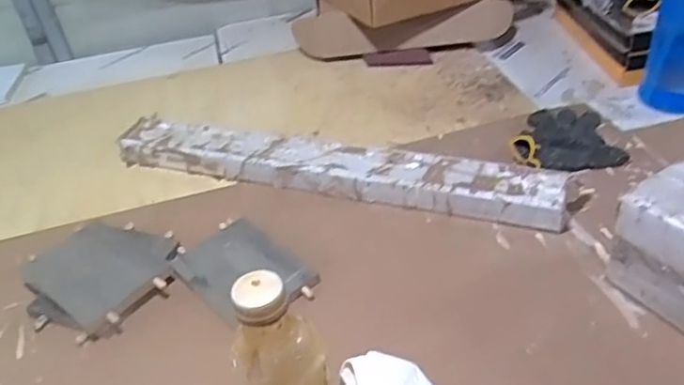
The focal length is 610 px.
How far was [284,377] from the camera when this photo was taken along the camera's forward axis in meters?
0.469

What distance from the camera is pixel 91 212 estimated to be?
0.897 meters

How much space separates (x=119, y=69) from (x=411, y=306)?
908 millimetres

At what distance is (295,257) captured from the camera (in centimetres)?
75.3

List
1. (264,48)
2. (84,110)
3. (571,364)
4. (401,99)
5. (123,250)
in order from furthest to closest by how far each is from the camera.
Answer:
(264,48), (84,110), (401,99), (123,250), (571,364)

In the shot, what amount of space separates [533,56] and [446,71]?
0.217 meters

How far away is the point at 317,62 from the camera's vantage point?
1221mm

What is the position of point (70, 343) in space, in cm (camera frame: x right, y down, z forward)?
(-30.7, 17.1, 69.3)

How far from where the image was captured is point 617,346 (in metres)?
0.634

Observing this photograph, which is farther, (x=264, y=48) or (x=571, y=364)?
(x=264, y=48)

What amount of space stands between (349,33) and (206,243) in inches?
23.22

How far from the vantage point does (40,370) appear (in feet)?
2.204

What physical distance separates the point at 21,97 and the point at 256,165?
65.9cm

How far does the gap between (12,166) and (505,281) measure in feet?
2.680

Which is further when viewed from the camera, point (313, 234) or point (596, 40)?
point (596, 40)

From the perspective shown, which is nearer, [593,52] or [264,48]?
[593,52]

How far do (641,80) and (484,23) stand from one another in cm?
31.9

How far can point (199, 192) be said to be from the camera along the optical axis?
0.906 metres

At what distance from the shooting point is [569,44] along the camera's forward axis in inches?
48.75

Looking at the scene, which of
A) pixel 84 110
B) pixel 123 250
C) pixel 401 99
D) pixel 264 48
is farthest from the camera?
pixel 264 48

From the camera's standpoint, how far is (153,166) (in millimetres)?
972

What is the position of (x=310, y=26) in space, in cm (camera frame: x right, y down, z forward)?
(-6.2, -32.8, 120.9)

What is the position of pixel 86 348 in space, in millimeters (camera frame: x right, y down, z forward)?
(-287, 176, 688)
